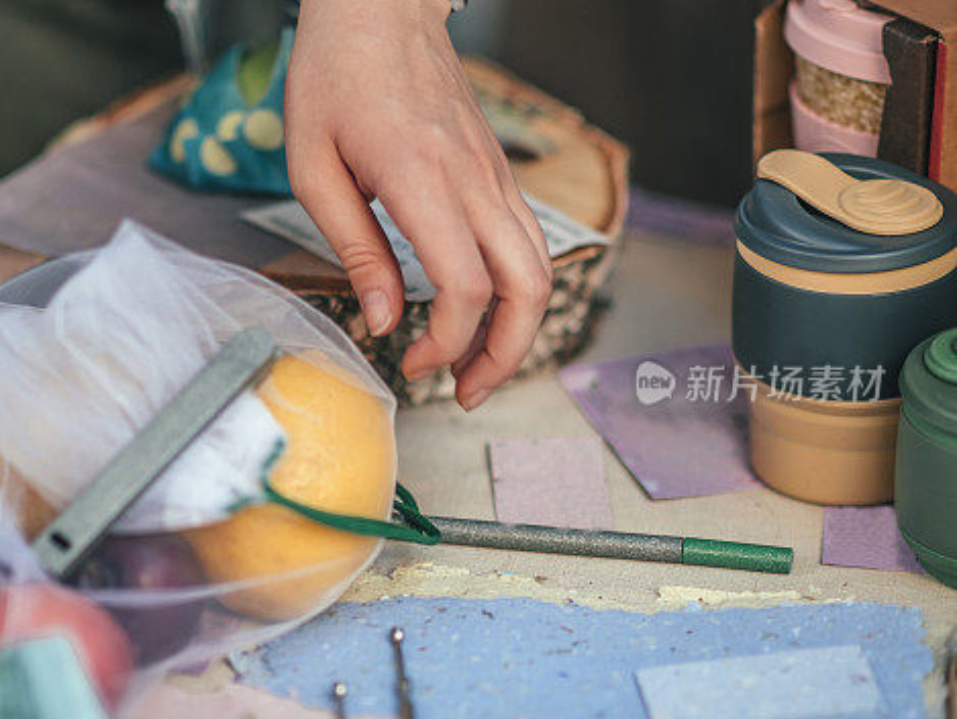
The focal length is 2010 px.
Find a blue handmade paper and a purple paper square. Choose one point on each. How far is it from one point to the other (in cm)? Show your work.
Blue handmade paper: pixel (605, 703), depth ~ 74.9 cm
Purple paper square: pixel (670, 417), depth ~ 90.9 cm
Difference in the image plane ~ 11.3 cm
Depth difference = 90.9 - 74.9 = 16.0 cm
Total distance = sqrt(difference in the image plane**2 + depth difference**2) = sqrt(11.3**2 + 16.0**2) = 19.6 cm
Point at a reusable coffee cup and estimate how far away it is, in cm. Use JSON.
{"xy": [835, 70], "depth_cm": 86.4}
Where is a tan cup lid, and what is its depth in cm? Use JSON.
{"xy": [853, 195], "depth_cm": 80.3}
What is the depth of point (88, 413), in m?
0.739
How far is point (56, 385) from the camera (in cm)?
74.4
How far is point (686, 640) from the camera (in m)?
0.776
